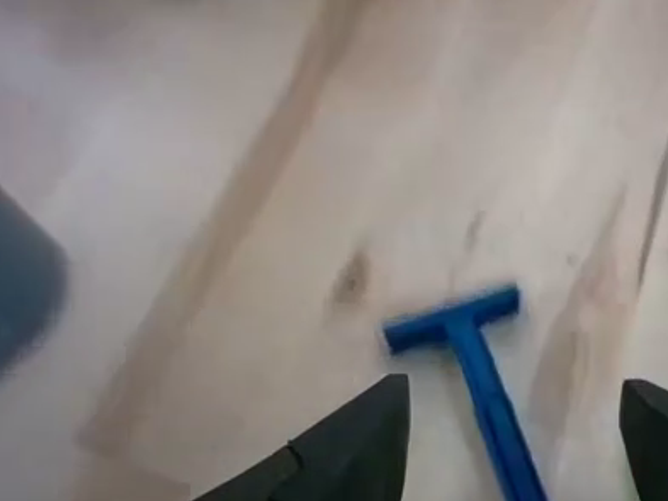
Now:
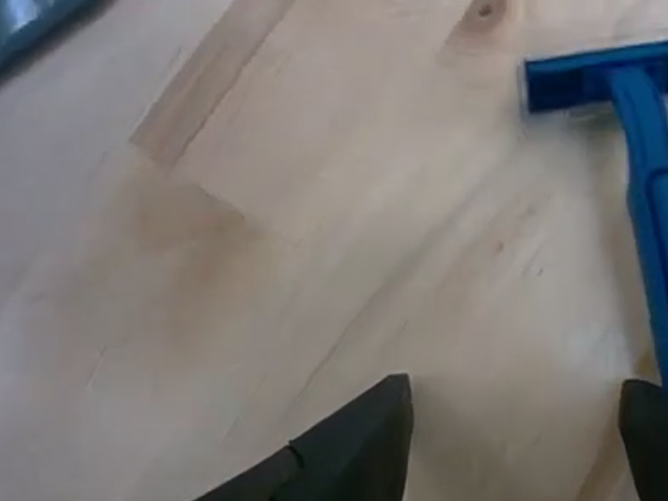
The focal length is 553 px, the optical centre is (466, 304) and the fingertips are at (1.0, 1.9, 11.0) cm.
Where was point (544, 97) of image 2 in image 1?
[402, 345]
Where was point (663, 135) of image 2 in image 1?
[489, 369]
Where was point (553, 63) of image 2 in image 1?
[403, 328]
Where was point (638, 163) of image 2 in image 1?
[474, 390]
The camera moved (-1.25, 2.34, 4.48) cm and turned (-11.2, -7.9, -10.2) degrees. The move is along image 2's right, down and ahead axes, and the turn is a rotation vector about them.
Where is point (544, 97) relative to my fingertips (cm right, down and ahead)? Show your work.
Match in image 1: (402, 345)
Lens distortion: small
Without the rotation = (402, 345) rotated by (11.2, 7.9, 10.2) degrees = (482, 232)
Disparity in y = 232 - 97 = 135 px
Pixels from centre = 232 - 304 = -72 px
Depth = (focal length × move down - pixels from centre × move ahead) / disparity = (553 × 2.34 - (-72) × 4.48) / 135 = (1294.02 - (-322.56)) / 135 = 1616.58 / 135 = 12.0 cm
Right of the camera = (x - centre x) × depth / focal length = (544 - 466) × 12.0 / 553 = 1.7 cm
Down from the camera = (y - centre y) × depth / focal length = (97 - 304) × 12.0 / 553 = -4.5 cm
From the fingertips = (right, down, depth) - fingertips = (1.7, -4.5, 12.0) - (1.0, 1.9, 11.0) = (0.7, -6.4, 1.0) cm
Between the fingers? no
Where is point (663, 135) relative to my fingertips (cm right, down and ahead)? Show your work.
Match in image 1: (489, 369)
Lens distortion: small
Without the rotation = (489, 369) rotated by (11.2, 7.9, 10.2) degrees = (563, 271)
Disparity in y = 271 - 135 = 136 px
Pixels from centre = 271 - 304 = -33 px
Depth = (focal length × move down - pixels from centre × move ahead) / disparity = (553 × 2.34 - (-33) × 4.48) / 136 = (1294.02 - (-147.84)) / 136 = 1441.86 / 136 = 10.6 cm
Right of the camera = (x - centre x) × depth / focal length = (663 - 466) × 10.6 / 553 = 3.8 cm
Down from the camera = (y - centre y) × depth / focal length = (135 - 304) × 10.6 / 553 = -3.2 cm
From the fingertips = (right, down, depth) - fingertips = (3.8, -3.2, 10.6) - (1.0, 1.9, 11.0) = (2.8, -5.1, -0.4) cm
Between the fingers? no
